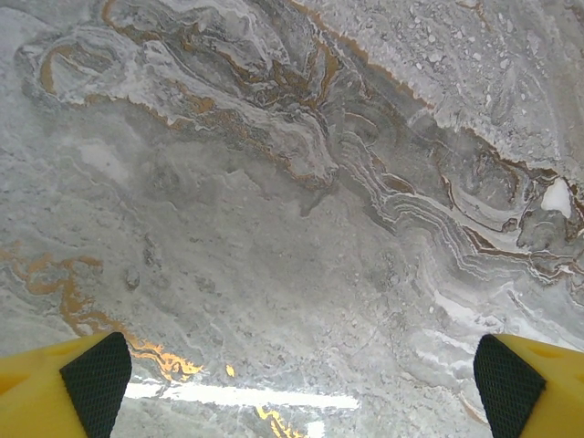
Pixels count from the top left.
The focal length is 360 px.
The range from the camera to the point at (x=275, y=83) is 5.0 inches.
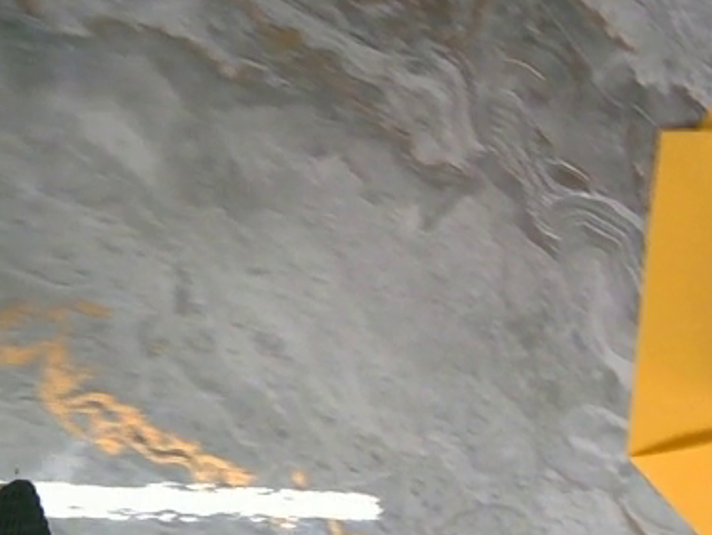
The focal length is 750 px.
The range from the camera to the point at (x=281, y=169) is 5.9 inches.
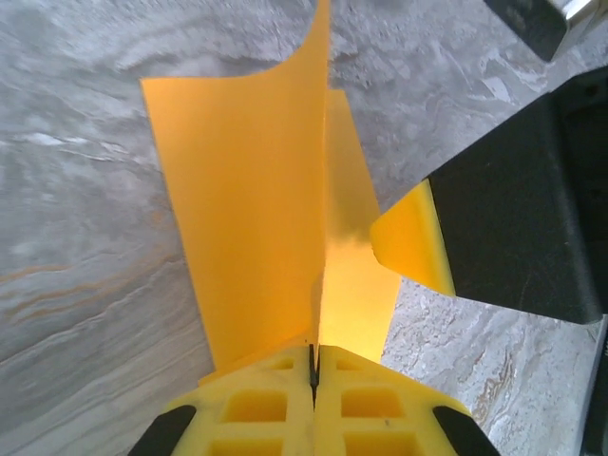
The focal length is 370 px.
The range from the camera to the point at (x=585, y=272) is 3.5 inches.
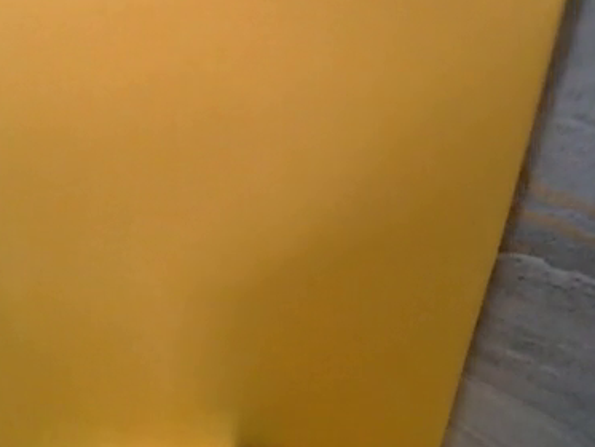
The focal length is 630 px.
The range from the camera to the point at (x=310, y=256) is 3.0 inches.
